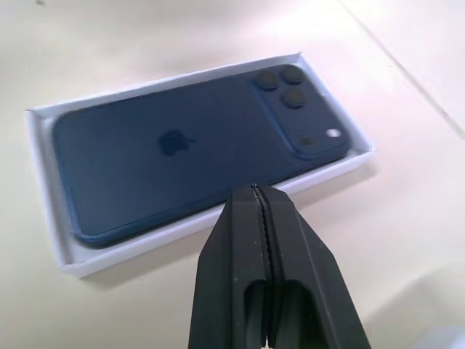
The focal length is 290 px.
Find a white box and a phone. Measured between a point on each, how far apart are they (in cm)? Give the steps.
White box: pixel (76, 259), depth: about 12.2 cm
Phone: pixel (262, 120), depth: about 16.1 cm
Offset in the image plane: about 10.7 cm
Depth offset = 16.1 - 12.2 = 3.9 cm
Straight-line distance = sqrt(offset in the image plane^2 + depth offset^2) = sqrt(10.7^2 + 3.9^2) = 11.4 cm
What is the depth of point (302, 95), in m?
0.176
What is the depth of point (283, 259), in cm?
6.1
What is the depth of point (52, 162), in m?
0.136
